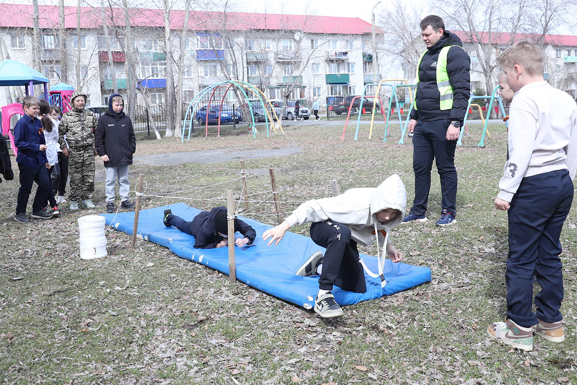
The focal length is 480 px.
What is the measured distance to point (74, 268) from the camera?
17.9 feet

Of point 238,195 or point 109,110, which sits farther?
point 109,110

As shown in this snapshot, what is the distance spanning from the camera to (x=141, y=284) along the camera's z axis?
16.2ft

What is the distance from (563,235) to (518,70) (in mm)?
3000

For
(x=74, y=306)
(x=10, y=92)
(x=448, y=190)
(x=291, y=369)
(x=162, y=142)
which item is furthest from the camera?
(x=10, y=92)

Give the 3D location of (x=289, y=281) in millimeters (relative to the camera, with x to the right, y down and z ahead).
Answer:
(11, 800, 4413)

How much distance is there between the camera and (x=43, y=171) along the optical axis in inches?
300

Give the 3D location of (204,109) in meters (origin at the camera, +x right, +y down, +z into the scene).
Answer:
(-6.97, -6.89, 39.67)

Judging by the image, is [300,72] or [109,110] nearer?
[109,110]

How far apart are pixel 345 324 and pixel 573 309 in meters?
1.76

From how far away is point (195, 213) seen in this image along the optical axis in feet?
23.8

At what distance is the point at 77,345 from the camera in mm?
3694

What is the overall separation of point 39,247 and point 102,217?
3.69ft

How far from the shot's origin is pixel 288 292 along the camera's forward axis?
13.7ft

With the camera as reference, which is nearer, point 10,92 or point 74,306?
point 74,306

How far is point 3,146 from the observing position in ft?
23.2

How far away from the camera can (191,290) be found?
4718mm

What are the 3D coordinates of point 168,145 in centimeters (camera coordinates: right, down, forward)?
(-506, -198, 2026)

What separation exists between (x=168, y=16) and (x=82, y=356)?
22.5 meters

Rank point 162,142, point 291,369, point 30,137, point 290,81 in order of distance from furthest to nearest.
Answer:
point 290,81 → point 162,142 → point 30,137 → point 291,369

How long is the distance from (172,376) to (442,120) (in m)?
4.12

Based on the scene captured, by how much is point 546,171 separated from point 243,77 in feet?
120

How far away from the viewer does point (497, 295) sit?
4.16m
